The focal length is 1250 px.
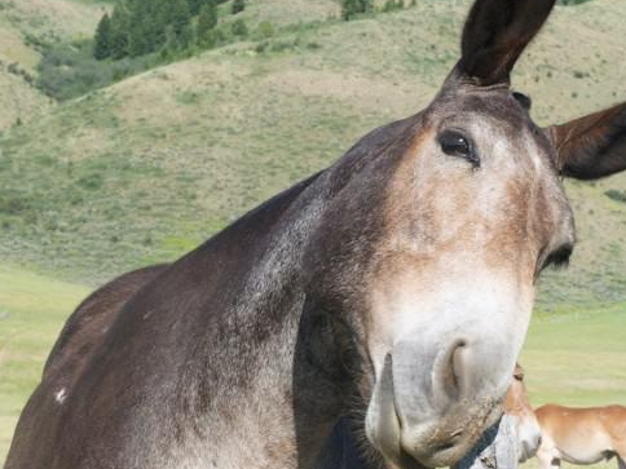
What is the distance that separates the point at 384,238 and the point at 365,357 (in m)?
0.32

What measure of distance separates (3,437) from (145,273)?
19.7 m

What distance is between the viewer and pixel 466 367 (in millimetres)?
2971

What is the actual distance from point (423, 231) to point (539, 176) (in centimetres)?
40

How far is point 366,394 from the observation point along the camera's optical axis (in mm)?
3402

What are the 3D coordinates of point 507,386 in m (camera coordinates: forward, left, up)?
(3.06, -0.48, -0.38)

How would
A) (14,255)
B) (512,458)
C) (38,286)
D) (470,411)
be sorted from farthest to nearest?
(14,255)
(38,286)
(512,458)
(470,411)

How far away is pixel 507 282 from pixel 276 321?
88cm

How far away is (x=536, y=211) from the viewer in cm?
335

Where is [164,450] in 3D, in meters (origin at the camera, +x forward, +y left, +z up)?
(3.88, 0.45, -0.66)

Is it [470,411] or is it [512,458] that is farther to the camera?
[512,458]

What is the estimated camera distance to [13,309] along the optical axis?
54322mm

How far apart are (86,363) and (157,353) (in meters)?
0.98

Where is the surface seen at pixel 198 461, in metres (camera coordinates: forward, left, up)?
(3.80, 0.34, -0.68)

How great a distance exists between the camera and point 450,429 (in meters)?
2.99

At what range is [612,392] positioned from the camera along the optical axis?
136 ft

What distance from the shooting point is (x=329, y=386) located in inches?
143

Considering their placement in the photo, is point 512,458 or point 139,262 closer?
point 512,458

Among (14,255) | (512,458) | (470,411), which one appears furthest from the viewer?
(14,255)

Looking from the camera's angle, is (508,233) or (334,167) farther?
(334,167)

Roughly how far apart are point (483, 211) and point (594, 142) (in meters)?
0.72

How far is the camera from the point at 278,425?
3699 mm

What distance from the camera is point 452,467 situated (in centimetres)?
337
